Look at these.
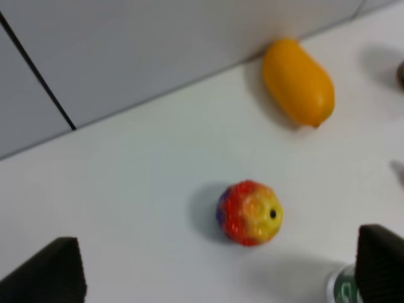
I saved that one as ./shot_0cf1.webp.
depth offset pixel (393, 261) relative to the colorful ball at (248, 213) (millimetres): -270
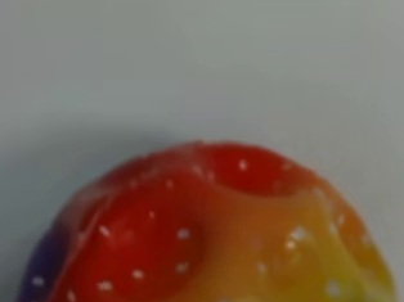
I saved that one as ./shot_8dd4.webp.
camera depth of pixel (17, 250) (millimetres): 154
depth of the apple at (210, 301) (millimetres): 101
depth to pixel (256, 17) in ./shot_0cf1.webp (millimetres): 422
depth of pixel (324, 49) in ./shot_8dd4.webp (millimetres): 166
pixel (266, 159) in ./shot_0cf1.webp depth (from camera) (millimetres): 457
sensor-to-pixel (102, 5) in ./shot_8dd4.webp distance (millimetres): 161
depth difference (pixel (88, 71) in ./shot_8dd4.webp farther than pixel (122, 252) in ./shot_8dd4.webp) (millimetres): 53
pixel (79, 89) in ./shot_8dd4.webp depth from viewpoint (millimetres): 158
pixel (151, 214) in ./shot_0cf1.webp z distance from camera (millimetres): 405
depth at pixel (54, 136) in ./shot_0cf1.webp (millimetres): 426
